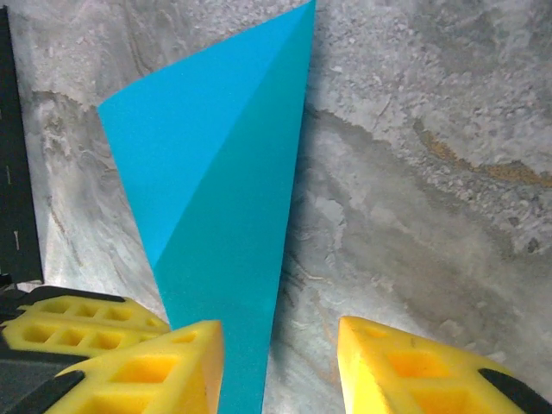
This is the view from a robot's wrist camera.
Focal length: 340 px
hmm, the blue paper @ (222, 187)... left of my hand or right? left
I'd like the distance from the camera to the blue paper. roughly 12.5 cm
